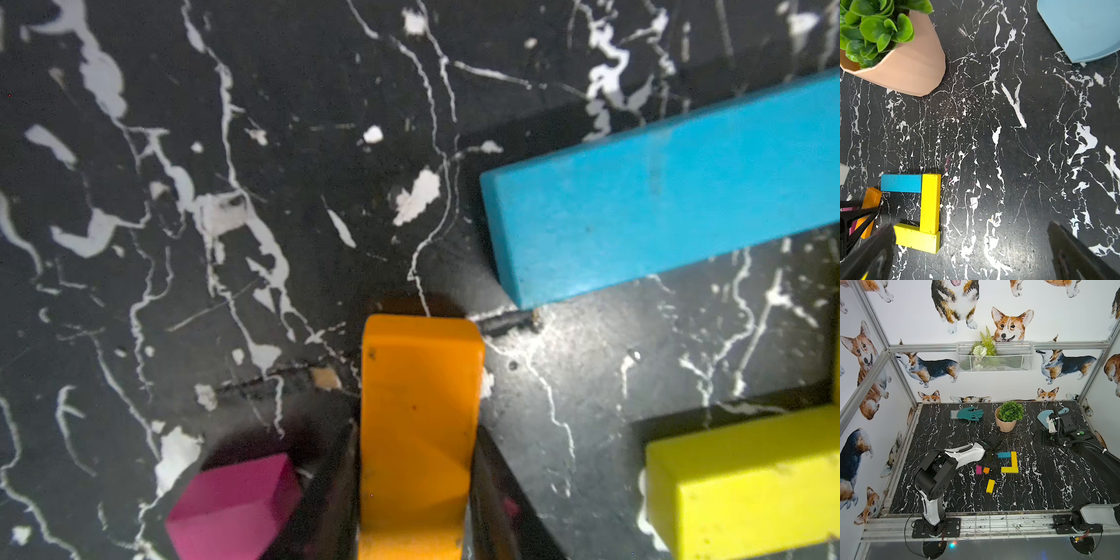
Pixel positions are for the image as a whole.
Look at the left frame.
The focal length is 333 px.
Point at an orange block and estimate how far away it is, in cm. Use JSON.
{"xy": [417, 401], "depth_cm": 7.7}
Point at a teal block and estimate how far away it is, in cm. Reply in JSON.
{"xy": [700, 196], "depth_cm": 6.9}
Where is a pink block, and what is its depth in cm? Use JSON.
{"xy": [234, 502], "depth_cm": 8.5}
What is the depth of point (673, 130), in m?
0.066
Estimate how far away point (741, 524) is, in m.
0.090
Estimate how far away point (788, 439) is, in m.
0.092
